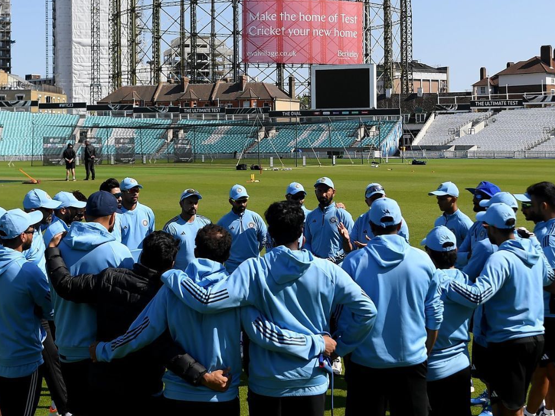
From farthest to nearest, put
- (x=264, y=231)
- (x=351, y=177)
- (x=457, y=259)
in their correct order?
(x=351, y=177) → (x=264, y=231) → (x=457, y=259)

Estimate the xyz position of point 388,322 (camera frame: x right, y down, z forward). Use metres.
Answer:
(0.73, 0.75, 5.36)

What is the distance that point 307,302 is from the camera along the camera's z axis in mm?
4907

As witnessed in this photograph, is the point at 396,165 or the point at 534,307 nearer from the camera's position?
the point at 534,307

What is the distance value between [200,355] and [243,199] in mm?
4871

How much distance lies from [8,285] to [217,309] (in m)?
1.92

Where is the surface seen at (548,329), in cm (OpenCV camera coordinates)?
(230, 103, 700)

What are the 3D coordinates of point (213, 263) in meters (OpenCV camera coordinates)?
(-0.38, 0.33, 4.87)

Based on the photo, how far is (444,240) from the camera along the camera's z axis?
6054 mm

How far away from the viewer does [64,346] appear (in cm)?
564

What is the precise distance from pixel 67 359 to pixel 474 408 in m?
4.52

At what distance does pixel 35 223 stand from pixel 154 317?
5.66 ft

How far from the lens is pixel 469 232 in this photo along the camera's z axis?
8719 millimetres

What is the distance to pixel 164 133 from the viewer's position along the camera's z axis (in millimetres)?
78191

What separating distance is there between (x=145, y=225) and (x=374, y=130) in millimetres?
67934

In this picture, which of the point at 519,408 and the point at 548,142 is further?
the point at 548,142

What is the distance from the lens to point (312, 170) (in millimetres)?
49730

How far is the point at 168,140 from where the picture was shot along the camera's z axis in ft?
252

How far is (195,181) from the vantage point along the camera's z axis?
39.1 meters

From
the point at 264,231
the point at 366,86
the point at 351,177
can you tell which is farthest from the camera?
the point at 366,86

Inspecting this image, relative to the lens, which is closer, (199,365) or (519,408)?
(199,365)

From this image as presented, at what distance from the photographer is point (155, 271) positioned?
5.22 meters

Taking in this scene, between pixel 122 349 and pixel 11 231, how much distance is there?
1.42m
